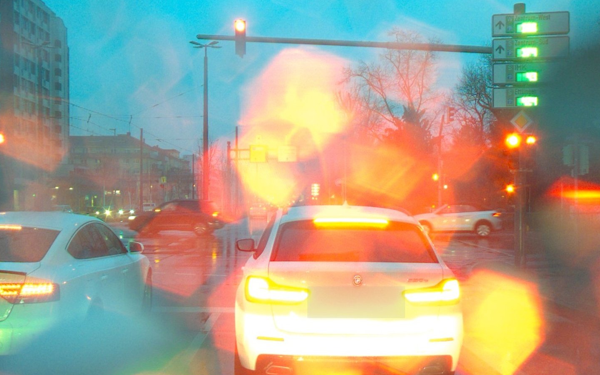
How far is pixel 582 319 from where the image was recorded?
9298 millimetres

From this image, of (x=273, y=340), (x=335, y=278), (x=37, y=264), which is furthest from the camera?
(x=37, y=264)

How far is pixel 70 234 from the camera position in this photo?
19.8ft

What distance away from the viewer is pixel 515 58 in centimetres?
1632

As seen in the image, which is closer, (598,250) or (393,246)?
(393,246)

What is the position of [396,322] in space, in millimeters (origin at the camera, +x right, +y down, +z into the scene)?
(694, 920, 4828)

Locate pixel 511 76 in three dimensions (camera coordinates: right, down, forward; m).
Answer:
(5.12, -2.56, 16.35)

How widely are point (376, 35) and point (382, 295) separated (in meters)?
1.78

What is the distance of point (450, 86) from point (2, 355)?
13587 millimetres

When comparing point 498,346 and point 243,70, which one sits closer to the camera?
point 498,346

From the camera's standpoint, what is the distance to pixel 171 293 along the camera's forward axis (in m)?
11.8

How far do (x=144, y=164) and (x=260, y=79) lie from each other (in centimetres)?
2330

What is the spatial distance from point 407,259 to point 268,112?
64880mm

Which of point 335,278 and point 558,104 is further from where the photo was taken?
point 558,104

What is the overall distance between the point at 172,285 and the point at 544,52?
1017cm

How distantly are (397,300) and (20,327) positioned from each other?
9.14ft

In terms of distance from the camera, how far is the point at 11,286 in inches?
199

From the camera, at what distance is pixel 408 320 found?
15.9ft

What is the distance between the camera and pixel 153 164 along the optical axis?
48431 millimetres

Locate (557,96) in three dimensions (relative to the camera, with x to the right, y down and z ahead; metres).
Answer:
(6.18, -2.06, 16.14)

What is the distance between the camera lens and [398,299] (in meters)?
4.82

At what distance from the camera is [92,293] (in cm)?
568

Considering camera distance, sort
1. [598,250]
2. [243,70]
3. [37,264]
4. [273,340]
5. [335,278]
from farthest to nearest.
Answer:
[243,70]
[598,250]
[37,264]
[335,278]
[273,340]
